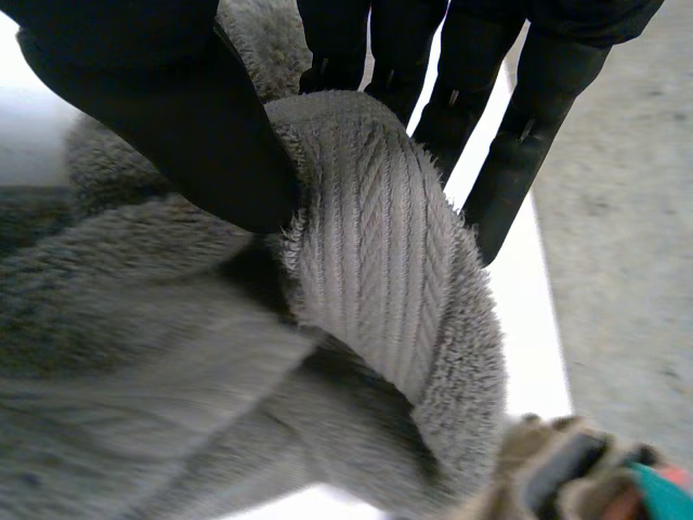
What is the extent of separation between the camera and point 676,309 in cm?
46.4

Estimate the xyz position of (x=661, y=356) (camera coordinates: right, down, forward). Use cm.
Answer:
(35.5, 11.2, 47.1)

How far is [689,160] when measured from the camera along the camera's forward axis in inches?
18.16

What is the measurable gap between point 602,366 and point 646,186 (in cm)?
21.7

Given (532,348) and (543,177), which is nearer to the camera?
(532,348)

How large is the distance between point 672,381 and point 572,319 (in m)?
0.117

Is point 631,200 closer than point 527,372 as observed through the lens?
No

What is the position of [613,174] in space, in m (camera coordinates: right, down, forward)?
(0.324, -0.098, 0.507)

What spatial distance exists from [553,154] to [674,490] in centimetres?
43.5

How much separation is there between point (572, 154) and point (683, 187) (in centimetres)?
12.4

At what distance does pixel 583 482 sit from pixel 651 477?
0.110ft

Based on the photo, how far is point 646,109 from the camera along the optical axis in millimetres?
488

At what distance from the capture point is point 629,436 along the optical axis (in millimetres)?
487

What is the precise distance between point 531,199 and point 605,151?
10.0cm

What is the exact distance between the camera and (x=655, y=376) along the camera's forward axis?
1.553 feet

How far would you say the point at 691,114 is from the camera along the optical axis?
1.517 feet

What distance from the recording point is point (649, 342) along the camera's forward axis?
1.569ft

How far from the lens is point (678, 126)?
0.469m

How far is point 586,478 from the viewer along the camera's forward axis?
0.752 ft

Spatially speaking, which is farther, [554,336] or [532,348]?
[554,336]

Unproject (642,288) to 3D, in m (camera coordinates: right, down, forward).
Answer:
(0.344, 0.037, 0.485)
